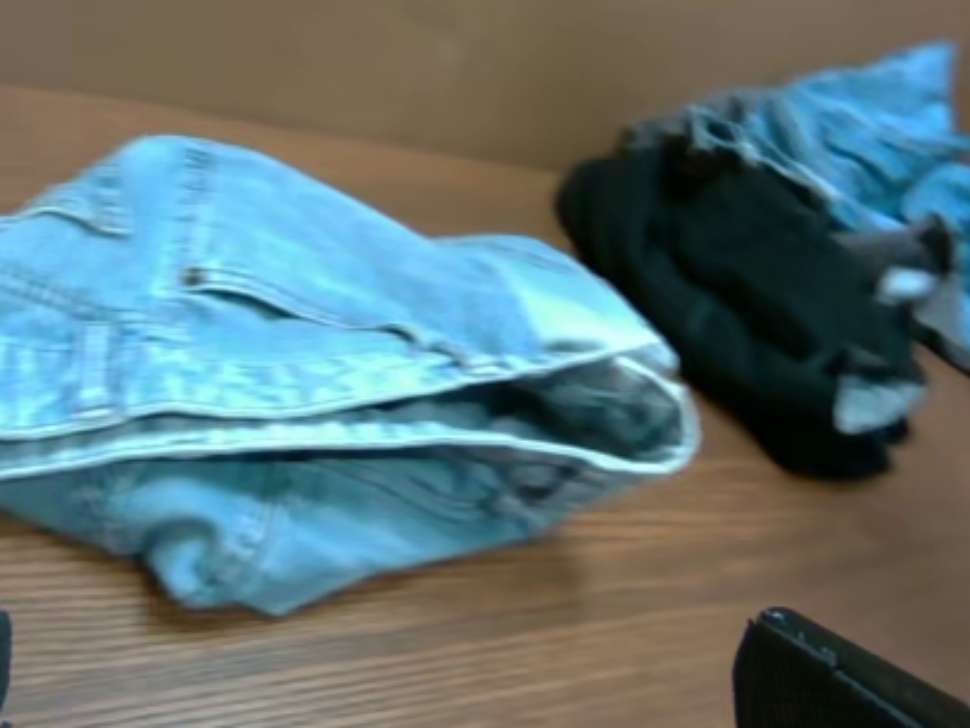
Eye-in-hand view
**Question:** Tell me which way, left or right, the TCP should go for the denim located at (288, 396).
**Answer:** left

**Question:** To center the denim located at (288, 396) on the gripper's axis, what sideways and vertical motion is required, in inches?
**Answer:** left: 1.2 in, down: 2.4 in

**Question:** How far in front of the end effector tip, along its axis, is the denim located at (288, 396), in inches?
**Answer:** about 6.7 in

